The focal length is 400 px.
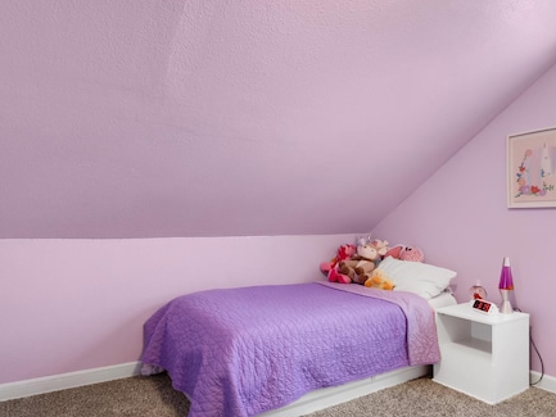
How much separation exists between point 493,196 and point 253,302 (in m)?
1.89

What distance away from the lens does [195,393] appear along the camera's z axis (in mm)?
1882

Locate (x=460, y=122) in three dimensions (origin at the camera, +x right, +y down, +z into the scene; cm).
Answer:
(129, -60, 284)

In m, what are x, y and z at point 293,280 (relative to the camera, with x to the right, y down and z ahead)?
(0.14, 0.65, 3.56)

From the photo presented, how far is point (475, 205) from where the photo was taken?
3.02m

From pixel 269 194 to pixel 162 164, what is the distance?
830 millimetres

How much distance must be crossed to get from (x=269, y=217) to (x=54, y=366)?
1.77 meters

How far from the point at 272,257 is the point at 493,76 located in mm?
2080

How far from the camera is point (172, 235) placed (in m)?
2.96

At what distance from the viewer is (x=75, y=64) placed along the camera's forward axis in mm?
1678

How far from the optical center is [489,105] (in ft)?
9.09

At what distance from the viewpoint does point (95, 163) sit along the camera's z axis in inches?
85.3

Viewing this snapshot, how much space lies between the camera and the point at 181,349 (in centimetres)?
226

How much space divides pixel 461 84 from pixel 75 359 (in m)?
3.05

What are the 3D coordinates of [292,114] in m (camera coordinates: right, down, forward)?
(0.08, -0.53, 2.30)

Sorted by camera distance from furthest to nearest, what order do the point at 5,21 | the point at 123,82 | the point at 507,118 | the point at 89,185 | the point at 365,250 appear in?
1. the point at 365,250
2. the point at 507,118
3. the point at 89,185
4. the point at 123,82
5. the point at 5,21

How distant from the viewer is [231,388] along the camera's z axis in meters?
1.81

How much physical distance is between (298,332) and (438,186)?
1.88 metres

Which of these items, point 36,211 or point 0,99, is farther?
point 36,211

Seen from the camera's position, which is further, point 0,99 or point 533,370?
point 533,370

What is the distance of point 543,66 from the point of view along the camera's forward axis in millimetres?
2589

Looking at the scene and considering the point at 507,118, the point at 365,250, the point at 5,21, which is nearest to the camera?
the point at 5,21

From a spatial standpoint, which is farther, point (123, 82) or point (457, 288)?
point (457, 288)
